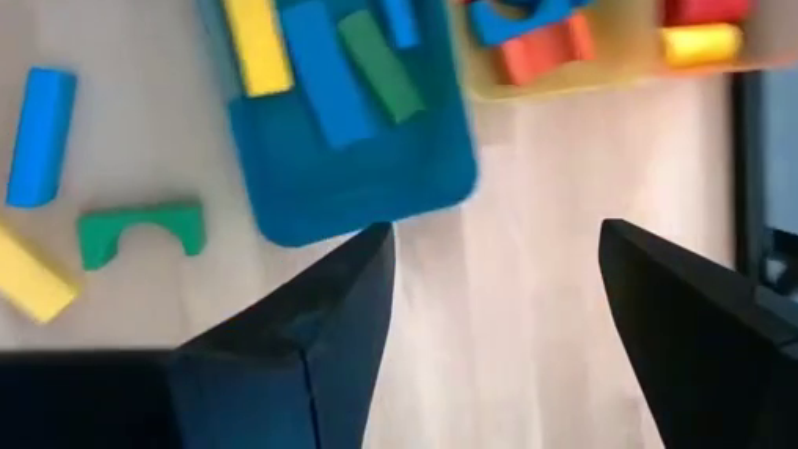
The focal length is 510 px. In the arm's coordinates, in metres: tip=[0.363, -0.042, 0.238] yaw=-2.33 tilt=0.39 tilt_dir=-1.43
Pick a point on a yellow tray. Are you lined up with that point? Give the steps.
Yellow tray: pixel (761, 41)
Where the gripper would land: (372, 174)
Gap right in the picture ≈ 0.288 m
Gap up in the picture ≈ 0.097 m
Picture right, in the arm's axes = (cos(yaw), sin(yaw)) = (cos(-2.33), sin(-2.33)) = (-0.688, -0.725)
Picture up, in the arm's axes = (-sin(yaw), cos(yaw)) = (0.725, -0.688)
Move = gap right × picture right + gap up × picture up = 0.288 × (-0.688, -0.725) + 0.097 × (0.725, -0.688) = (-0.128, -0.276) m
Goal = tip + move = (0.363, -0.042) + (-0.128, -0.276) = (0.235, -0.318) m
Distance to move = √((-0.128)² + (-0.276)²) = 0.304 m
Lined up (within 0.02 m)? 0.304 ≥ 0.02, so no
